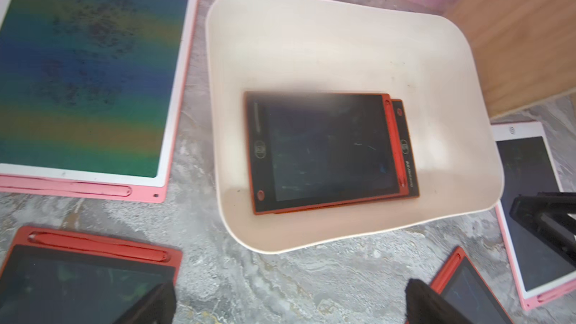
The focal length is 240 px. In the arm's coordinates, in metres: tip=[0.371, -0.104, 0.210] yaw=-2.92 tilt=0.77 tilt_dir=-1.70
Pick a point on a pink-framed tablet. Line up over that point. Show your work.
Pink-framed tablet: pixel (65, 121)
Spot straight below the gripper: (237, 245)
Gap right in the image ≈ -0.179 m
Gap up in the image ≈ 0.119 m
Image right, in the arm's axes = (cos(yaw), sin(yaw)) = (cos(-2.92), sin(-2.92)) = (-0.976, -0.220)
Image up, in the arm's axes = (-sin(yaw), cos(yaw)) = (0.220, -0.976)
Move = gap right · image right + gap up · image up = -0.179 · (-0.976, -0.220) + 0.119 · (0.220, -0.976) = (0.201, -0.077) m
New position = tip + move = (0.371, -0.104) + (0.201, -0.077) = (0.572, -0.181) m
Length of the move = √(0.201² + (-0.077)²) = 0.215 m
Lined up already (within 0.02 m)? 0.215 ≥ 0.02, so no
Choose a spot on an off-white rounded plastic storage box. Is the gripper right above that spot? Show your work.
Off-white rounded plastic storage box: pixel (289, 42)
Spot straight below the gripper: (237, 245)
Gap right in the image ≈ 0.056 m
Gap up in the image ≈ 0.248 m
Image right, in the arm's axes = (cos(yaw), sin(yaw)) = (cos(-2.92), sin(-2.92)) = (-0.976, -0.220)
Image up, in the arm's axes = (-sin(yaw), cos(yaw)) = (0.220, -0.976)
Move = gap right · image right + gap up · image up = 0.056 · (-0.976, -0.220) + 0.248 · (0.220, -0.976) = (0.000, -0.254) m
New position = tip + move = (0.371, -0.104) + (0.000, -0.254) = (0.371, -0.358) m
Length of the move = √(0.000² + (-0.254)²) = 0.254 m
Lined up (within 0.02 m)? 0.254 ≥ 0.02, so no
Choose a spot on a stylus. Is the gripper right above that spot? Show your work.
Stylus: pixel (48, 239)
Spot straight below the gripper: (237, 245)
Gap right in the image ≈ -0.175 m
Gap up in the image ≈ 0.011 m
Image right, in the arm's axes = (cos(yaw), sin(yaw)) = (cos(-2.92), sin(-2.92)) = (-0.976, -0.220)
Image up, in the arm's axes = (-sin(yaw), cos(yaw)) = (0.220, -0.976)
Move = gap right · image right + gap up · image up = -0.175 · (-0.976, -0.220) + 0.011 · (0.220, -0.976) = (0.173, 0.028) m
New position = tip + move = (0.371, -0.104) + (0.173, 0.028) = (0.544, -0.076) m
Length of the move = √(0.173² + 0.028²) = 0.175 m
Lined up (within 0.02 m)? 0.175 ≥ 0.02, so no
